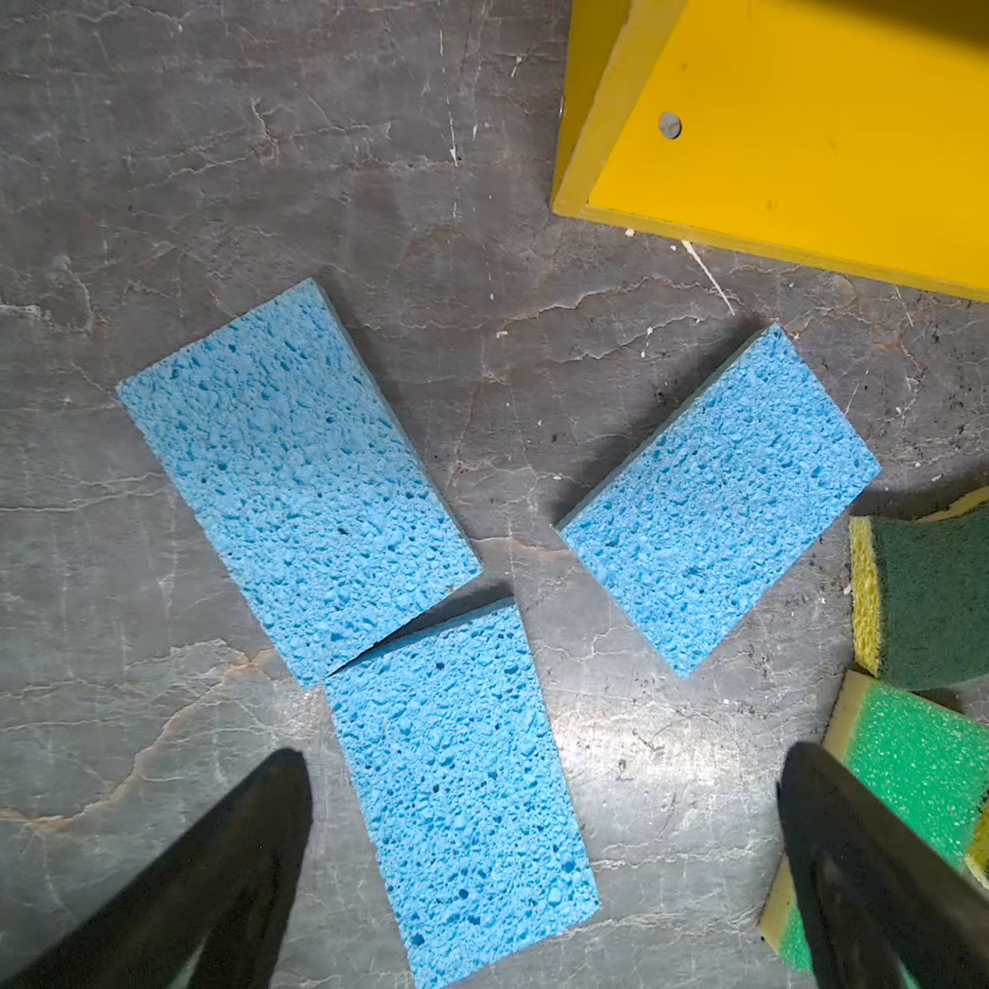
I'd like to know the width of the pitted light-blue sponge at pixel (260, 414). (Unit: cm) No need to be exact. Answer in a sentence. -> The span of the pitted light-blue sponge at pixel (260, 414) from edge to edge is 8 cm.
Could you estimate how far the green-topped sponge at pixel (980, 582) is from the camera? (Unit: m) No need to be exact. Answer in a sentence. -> The range from the camera to the green-topped sponge at pixel (980, 582) is 0.23 m.
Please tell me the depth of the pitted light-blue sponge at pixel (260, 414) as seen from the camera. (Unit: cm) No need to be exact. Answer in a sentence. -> From the lens, the pitted light-blue sponge at pixel (260, 414) is about 20 cm away.
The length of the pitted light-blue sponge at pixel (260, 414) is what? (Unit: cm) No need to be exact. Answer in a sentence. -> The maximum extent of the pitted light-blue sponge at pixel (260, 414) is roughly 12 cm.
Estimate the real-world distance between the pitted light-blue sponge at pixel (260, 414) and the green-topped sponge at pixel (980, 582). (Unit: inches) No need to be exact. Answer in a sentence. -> The straight-line distance between the pitted light-blue sponge at pixel (260, 414) and the green-topped sponge at pixel (980, 582) is 12 in.
